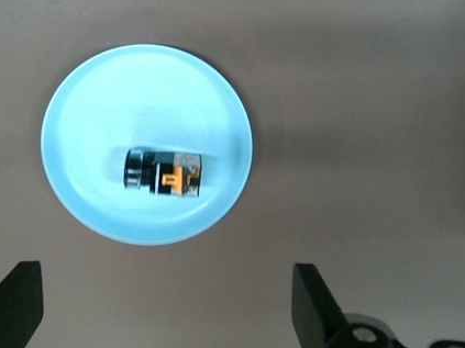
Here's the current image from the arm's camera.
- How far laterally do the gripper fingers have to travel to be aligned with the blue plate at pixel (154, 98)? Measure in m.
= left: 0.025
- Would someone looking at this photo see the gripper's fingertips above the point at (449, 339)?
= yes
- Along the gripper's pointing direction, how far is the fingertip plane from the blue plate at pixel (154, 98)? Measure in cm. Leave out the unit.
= 21.9
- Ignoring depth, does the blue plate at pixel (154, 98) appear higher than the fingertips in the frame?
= yes
